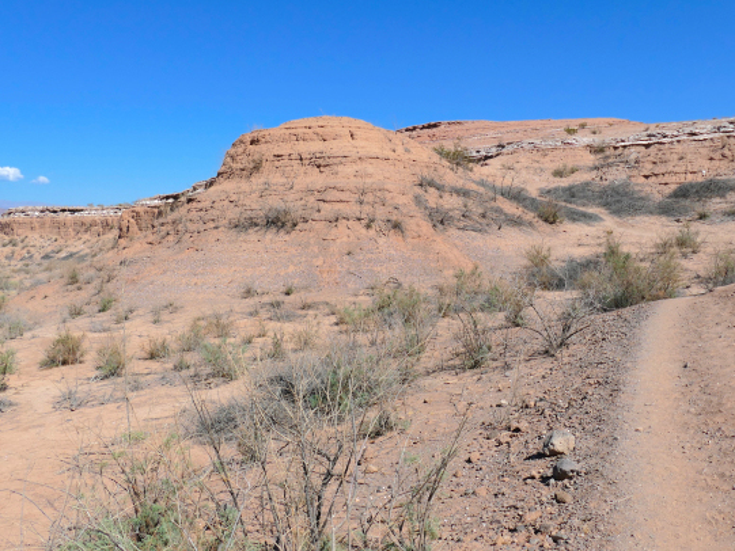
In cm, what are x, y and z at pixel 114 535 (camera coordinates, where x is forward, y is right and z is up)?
(209, -99, -102)

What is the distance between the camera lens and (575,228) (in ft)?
61.2

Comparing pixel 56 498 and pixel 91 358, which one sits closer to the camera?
pixel 56 498

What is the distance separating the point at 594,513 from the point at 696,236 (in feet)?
57.0

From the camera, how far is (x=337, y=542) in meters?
2.81

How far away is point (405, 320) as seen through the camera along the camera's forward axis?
23.7 ft

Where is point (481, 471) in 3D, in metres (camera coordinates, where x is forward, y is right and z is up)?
(3.75, 0.82, -1.40)

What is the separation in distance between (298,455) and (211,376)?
4.55 m

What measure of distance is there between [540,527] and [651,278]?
23.3 ft

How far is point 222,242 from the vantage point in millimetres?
14578

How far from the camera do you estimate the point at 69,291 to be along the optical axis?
13976 millimetres

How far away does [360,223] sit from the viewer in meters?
14.3

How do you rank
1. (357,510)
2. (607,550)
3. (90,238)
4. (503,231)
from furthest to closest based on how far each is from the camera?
(90,238)
(503,231)
(357,510)
(607,550)

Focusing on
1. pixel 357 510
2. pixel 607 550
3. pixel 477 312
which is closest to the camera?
pixel 607 550

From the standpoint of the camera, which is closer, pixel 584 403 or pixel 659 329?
pixel 584 403

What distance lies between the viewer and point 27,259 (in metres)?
28.8

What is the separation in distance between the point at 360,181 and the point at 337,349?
11.3 metres

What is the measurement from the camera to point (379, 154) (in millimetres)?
16522

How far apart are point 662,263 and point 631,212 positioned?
49.5ft

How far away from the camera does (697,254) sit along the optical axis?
14964 millimetres

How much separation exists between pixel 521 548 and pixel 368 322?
4782 millimetres

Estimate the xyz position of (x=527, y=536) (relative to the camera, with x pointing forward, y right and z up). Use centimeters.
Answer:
(288, 88, -143)

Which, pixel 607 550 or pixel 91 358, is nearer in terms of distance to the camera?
pixel 607 550
